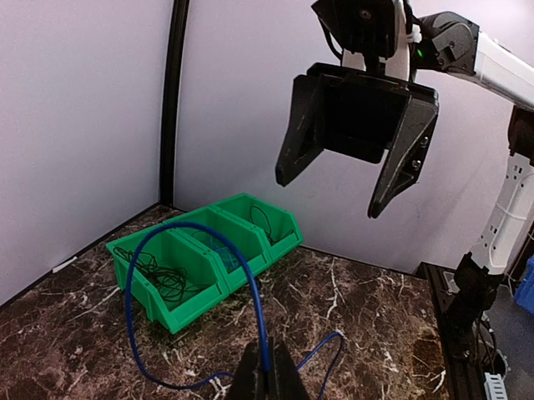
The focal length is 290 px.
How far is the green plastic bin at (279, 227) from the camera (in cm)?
67.2
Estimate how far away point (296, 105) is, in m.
0.185
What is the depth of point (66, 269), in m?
0.444
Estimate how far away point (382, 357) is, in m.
0.374
